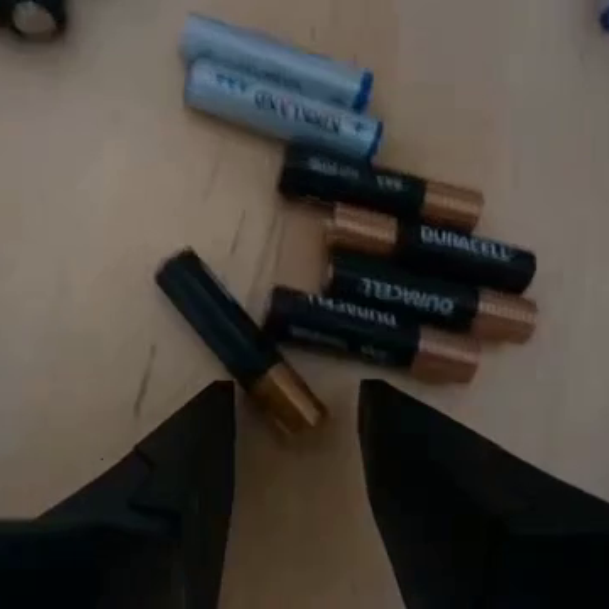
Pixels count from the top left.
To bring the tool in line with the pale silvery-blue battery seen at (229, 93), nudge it left.
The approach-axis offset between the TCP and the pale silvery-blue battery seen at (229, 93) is 2.7 centimetres.
